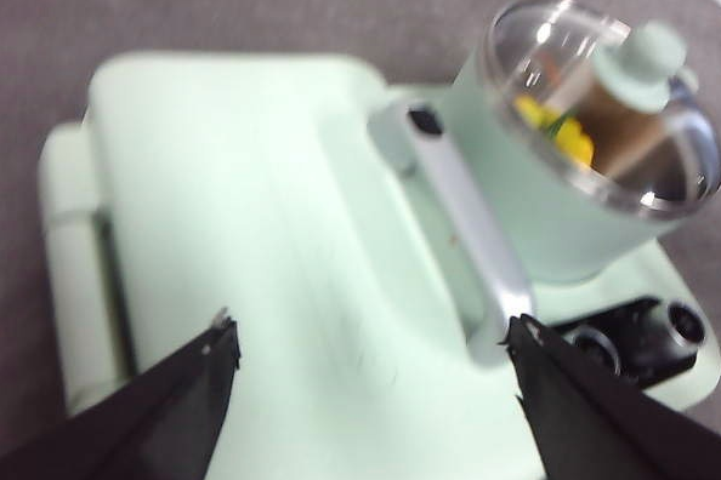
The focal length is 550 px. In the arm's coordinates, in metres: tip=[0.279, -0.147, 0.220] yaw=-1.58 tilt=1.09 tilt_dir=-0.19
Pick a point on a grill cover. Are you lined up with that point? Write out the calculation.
Grill cover: pixel (259, 251)
Where the gripper would land if lowered vertically: (280, 464)
Gap right in the picture ≈ -0.021 m
Gap up in the picture ≈ 0.085 m
Picture right, in the arm's axes = (cos(yaw), sin(yaw)) = (cos(-1.58), sin(-1.58)) = (-0.009, -1.000)
Picture up, in the arm's axes = (-sin(yaw), cos(yaw)) = (1.000, -0.009)
Move = gap right × picture right + gap up × picture up = -0.021 × (-0.009, -1.000) + 0.085 × (1.000, -0.009) = (0.085, 0.020) m
New position = tip + move = (0.279, -0.147) + (0.085, 0.020) = (0.364, -0.127) m
Distance to move = √(0.085² + 0.020²) = 0.087 m
Lined up (within 0.02 m)? 0.087 ≥ 0.02, so no
